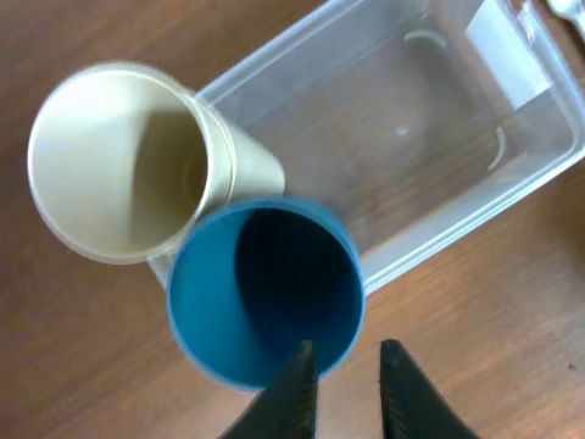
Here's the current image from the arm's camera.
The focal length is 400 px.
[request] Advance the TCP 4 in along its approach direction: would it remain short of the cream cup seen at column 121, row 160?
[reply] Yes.
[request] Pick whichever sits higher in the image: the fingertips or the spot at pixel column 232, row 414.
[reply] The fingertips.
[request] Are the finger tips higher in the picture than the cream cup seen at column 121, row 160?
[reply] No.
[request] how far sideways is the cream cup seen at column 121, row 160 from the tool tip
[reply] Left 0.130 m.
